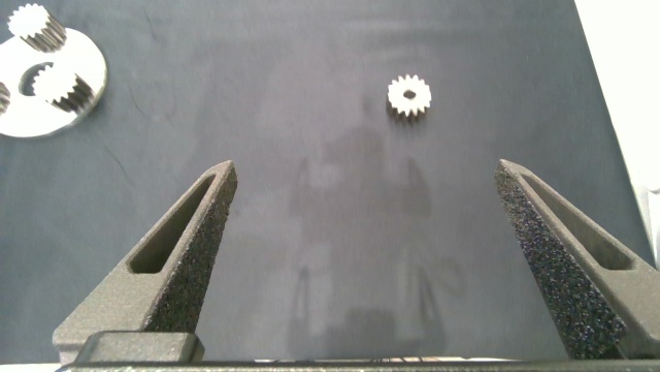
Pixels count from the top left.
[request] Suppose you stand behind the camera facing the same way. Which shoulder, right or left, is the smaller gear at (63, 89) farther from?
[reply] Right
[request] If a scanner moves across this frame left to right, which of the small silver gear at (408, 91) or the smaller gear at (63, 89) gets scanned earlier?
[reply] The smaller gear
